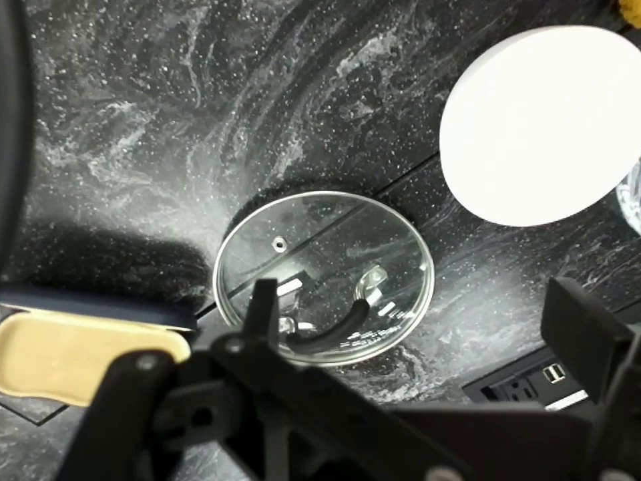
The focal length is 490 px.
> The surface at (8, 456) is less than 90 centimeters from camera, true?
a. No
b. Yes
b
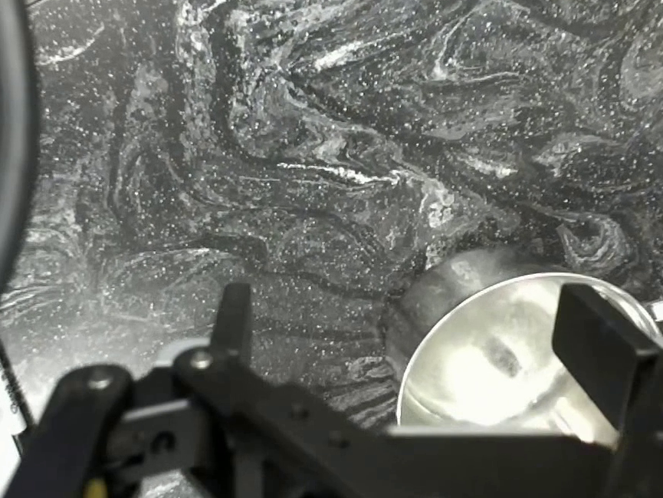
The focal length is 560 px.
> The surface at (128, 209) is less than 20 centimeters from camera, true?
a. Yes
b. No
b
